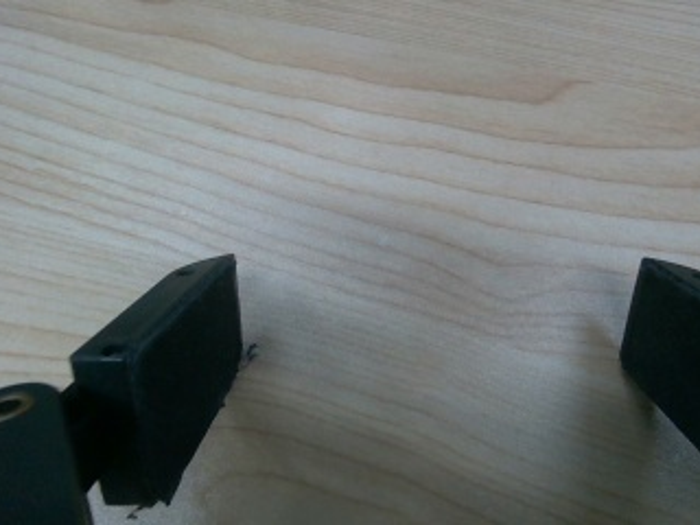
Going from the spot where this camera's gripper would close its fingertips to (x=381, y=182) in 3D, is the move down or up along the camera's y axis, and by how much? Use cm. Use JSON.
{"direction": "up", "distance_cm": 2.7}

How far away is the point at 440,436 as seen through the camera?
0.09 m

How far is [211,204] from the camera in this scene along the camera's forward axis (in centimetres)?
12.1

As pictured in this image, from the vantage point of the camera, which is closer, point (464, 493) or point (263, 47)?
point (464, 493)

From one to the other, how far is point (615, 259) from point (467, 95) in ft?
0.20

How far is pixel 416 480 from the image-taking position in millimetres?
88

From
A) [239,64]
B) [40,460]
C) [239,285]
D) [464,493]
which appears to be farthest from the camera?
[239,64]

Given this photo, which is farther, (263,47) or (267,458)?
(263,47)

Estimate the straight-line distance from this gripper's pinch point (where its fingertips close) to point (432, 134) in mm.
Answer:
44

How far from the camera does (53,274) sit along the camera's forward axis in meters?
0.12

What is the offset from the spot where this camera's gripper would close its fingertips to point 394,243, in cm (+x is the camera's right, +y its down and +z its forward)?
(-0.6, -1.1, 0.1)

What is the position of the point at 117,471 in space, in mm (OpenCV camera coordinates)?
(-30, 27, 64)

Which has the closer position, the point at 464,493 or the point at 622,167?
the point at 464,493

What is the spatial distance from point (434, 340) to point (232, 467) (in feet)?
0.15

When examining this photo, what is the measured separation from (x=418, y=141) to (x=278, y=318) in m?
0.06

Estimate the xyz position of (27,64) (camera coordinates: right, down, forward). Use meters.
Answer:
(-0.098, -0.060, 0.151)

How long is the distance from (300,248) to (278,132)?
0.04m

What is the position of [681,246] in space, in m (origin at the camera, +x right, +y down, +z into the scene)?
(0.078, -0.004, 0.106)

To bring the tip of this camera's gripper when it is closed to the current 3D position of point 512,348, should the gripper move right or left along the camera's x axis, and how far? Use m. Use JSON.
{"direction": "right", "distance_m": 0.017}

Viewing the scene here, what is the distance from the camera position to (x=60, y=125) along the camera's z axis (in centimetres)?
13.8

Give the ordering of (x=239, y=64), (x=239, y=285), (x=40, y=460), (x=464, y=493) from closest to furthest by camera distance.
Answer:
(x=40, y=460), (x=464, y=493), (x=239, y=285), (x=239, y=64)

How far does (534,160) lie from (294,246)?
2.58 inches

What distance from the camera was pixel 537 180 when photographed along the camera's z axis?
118mm

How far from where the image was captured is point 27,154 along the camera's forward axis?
134 millimetres

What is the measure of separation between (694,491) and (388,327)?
2.56 inches

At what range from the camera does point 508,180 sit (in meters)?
0.12

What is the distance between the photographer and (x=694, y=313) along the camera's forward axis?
0.07 metres
